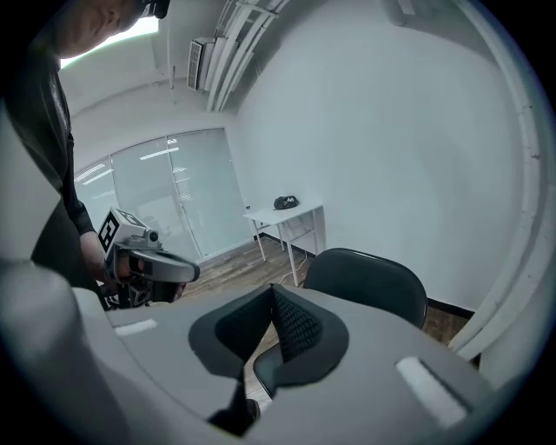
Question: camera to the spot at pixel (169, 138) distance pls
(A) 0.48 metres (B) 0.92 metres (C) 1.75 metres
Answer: (C) 1.75 metres

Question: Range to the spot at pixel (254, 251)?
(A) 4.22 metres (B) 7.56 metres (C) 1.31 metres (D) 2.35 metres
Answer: (D) 2.35 metres

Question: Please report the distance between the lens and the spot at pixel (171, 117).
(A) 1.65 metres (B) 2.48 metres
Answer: (A) 1.65 metres

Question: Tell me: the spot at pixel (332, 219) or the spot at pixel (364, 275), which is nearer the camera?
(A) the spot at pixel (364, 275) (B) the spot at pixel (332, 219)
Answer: (A) the spot at pixel (364, 275)

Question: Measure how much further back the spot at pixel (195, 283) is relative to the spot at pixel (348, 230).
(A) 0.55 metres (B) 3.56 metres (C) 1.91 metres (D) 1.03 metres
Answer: (A) 0.55 metres

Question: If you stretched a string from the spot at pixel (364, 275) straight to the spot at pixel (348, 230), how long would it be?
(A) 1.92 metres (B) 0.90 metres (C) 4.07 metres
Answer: (B) 0.90 metres

